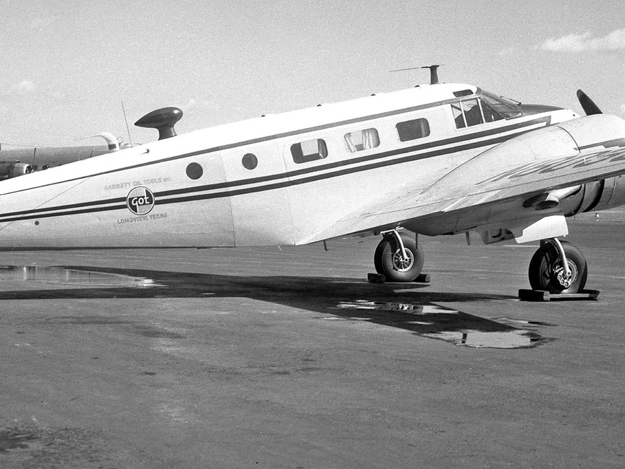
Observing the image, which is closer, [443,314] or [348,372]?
[348,372]

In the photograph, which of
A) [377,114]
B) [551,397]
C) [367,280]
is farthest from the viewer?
[367,280]

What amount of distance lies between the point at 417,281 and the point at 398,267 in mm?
551

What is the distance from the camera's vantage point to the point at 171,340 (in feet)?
40.1

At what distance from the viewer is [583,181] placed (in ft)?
49.0

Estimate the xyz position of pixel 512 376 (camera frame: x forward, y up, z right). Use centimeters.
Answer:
(985, -155, 218)

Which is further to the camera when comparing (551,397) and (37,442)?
(551,397)

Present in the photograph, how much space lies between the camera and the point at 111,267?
81.5 ft

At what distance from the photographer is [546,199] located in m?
16.4

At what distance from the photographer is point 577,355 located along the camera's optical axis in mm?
11105

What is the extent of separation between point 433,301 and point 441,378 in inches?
287

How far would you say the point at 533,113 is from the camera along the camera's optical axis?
1905 centimetres

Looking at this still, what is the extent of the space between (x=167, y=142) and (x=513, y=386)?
9.77m

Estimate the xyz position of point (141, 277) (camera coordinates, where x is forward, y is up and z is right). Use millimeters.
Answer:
(21664, -1042, -4155)

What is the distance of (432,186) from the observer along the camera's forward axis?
1761 centimetres

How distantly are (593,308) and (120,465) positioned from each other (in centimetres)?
1126

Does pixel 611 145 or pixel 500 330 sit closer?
pixel 500 330

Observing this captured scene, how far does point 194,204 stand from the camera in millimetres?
16897

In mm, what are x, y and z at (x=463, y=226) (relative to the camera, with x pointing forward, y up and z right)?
(17256, 152, 2880)

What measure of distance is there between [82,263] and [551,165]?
596 inches

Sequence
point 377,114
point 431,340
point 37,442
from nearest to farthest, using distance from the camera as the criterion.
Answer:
1. point 37,442
2. point 431,340
3. point 377,114

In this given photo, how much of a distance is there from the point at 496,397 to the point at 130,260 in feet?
66.1

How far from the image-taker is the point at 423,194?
56.5 feet
